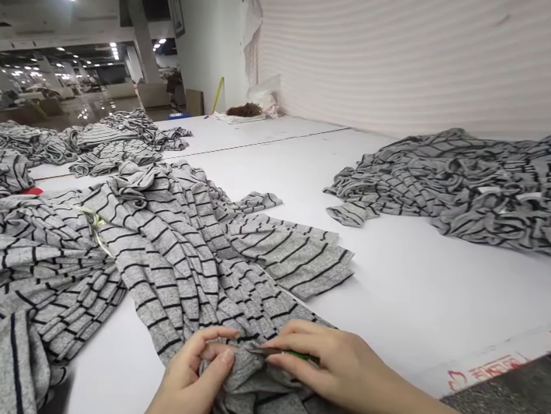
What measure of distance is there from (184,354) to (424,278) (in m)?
0.474

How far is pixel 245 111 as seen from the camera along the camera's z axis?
1.829m

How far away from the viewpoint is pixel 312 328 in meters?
0.283

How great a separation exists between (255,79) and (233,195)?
1.969m

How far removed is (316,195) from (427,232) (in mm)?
294

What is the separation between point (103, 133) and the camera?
1095mm

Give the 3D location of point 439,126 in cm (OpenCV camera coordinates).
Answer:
(64.6, -43.9, 122.1)

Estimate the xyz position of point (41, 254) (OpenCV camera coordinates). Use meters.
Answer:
(-0.371, 0.102, 0.306)

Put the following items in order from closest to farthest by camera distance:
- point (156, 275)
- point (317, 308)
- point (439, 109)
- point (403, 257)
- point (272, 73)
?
1. point (156, 275)
2. point (317, 308)
3. point (403, 257)
4. point (439, 109)
5. point (272, 73)

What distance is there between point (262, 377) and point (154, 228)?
0.304m

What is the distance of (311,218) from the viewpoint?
695 millimetres

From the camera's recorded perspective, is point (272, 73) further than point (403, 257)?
Yes

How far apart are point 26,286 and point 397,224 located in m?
0.809

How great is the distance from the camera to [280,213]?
698 mm

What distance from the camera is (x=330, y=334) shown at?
27.2 centimetres

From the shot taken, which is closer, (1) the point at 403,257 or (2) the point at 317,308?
(2) the point at 317,308

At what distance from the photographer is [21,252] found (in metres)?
0.294

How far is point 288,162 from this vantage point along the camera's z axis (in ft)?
3.558

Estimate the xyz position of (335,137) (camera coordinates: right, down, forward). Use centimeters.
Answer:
(30.4, -49.8, 145.5)

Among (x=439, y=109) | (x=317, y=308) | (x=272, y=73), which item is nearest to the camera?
(x=317, y=308)

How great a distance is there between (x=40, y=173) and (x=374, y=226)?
1421 mm

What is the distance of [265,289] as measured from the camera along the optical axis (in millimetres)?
437
